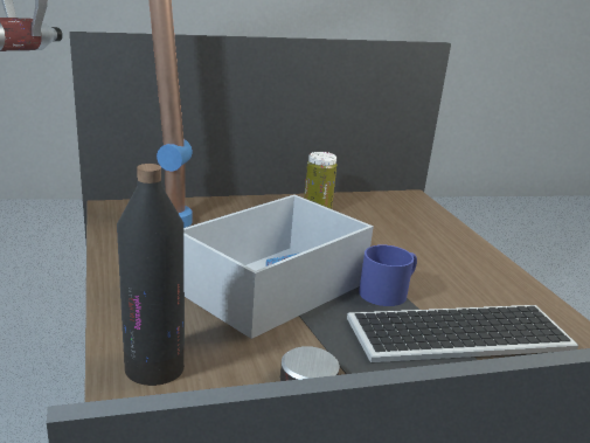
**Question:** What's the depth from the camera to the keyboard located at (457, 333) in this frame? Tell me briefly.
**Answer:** The keyboard located at (457, 333) sits about 1.044 m away.

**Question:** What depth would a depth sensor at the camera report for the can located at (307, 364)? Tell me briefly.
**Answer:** Looks like 0.900 m.

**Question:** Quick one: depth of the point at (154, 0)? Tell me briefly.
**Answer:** About 1.216 m.

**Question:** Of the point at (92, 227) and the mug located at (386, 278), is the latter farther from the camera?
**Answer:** no

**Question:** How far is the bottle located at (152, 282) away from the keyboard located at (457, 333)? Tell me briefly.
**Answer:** About 0.521 m, straight-line.

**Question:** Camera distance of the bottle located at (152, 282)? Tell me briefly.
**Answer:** The bottle located at (152, 282) sits about 0.815 m away.

